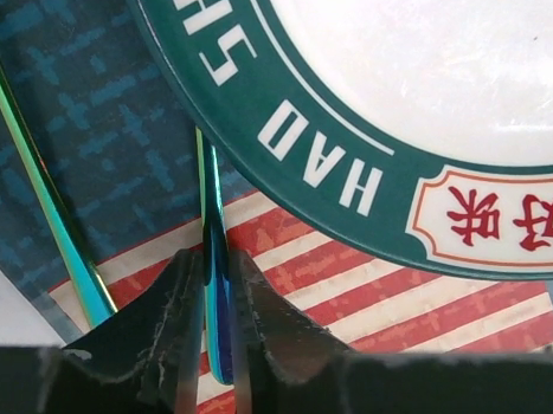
- What's the camera depth reading for the spot at (152, 311), in meters?
- roughly 0.094 m
- What is the depth value of the spot at (76, 94), in meters?
- roughly 0.124 m
- From where this photo was taken, how far away is the spot at (294, 337), in meters?
- roughly 0.085 m
- Which of the two, the spot at (285, 350) or the spot at (297, 118), is further from the camera?
- the spot at (297, 118)
- Is the spot at (42, 239) less than 0.1 m out from the lens? (Y/N)
- N
- How far does the spot at (321, 362) lie from the point of view of this shot, in meters?
- roughly 0.073 m
